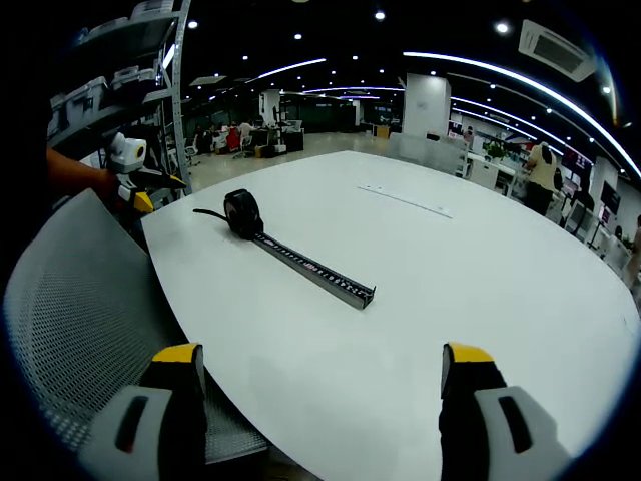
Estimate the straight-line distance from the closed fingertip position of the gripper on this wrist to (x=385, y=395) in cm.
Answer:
11.1

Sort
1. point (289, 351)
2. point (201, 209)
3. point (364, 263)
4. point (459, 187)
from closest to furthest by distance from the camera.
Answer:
1. point (289, 351)
2. point (364, 263)
3. point (201, 209)
4. point (459, 187)

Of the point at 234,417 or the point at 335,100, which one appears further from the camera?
the point at 335,100

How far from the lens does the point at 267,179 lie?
0.715m

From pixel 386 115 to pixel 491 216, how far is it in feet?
20.942

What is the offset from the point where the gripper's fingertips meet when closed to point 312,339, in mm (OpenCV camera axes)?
(-16, 42, 100)

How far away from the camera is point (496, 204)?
24.84 inches

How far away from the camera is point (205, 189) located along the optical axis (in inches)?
25.97

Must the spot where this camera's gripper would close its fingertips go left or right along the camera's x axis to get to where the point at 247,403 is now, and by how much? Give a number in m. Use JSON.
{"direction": "left", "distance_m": 0.078}

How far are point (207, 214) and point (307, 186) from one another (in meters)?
0.312

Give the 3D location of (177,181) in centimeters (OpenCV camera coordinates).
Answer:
(-32.8, -14.9, 37.8)

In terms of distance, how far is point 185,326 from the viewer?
0.223 metres

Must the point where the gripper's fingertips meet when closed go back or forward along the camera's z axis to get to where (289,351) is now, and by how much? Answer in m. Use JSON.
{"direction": "forward", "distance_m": 0.086}

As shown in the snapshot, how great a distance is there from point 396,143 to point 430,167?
0.906 ft

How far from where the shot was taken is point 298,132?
4.650m

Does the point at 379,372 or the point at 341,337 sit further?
the point at 341,337

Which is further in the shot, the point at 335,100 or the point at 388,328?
the point at 335,100

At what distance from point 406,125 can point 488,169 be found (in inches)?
144.59

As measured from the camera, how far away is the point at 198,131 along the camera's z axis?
16.283ft

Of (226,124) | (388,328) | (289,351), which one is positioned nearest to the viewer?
(289,351)

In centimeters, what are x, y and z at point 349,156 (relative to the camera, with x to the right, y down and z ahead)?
(14.0, -49.8, 107.8)

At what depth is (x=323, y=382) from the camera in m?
0.182

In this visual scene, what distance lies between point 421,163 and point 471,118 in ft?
20.089

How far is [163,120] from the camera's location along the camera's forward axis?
967mm

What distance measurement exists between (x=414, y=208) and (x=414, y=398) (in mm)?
471

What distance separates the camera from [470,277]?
1.002 feet

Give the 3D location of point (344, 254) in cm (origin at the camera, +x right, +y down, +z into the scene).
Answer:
(3.5, 1.1, 35.9)
